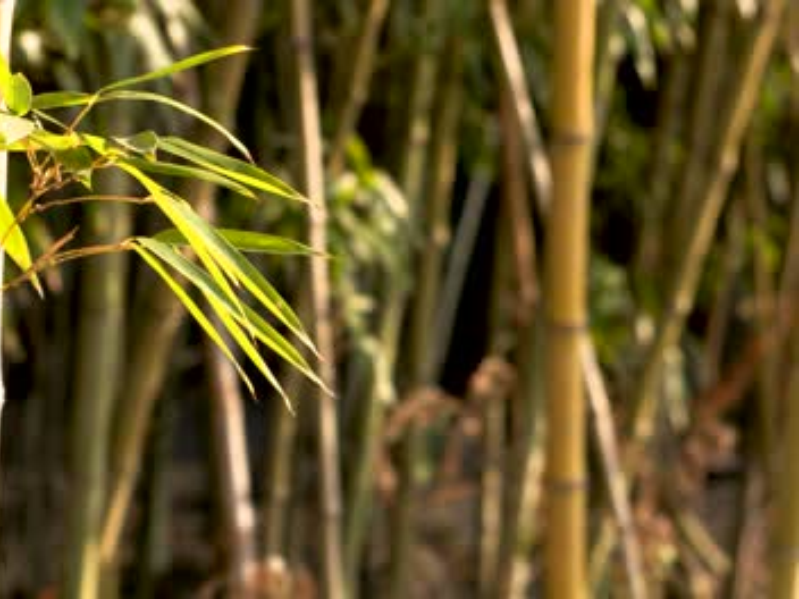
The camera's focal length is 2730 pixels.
Along its longest axis, the green bamboo leaf at pixel [232, 309] measures 0.11 m.
The green bamboo leaf at pixel [232, 309] has a depth from the camera of 1.26 m.
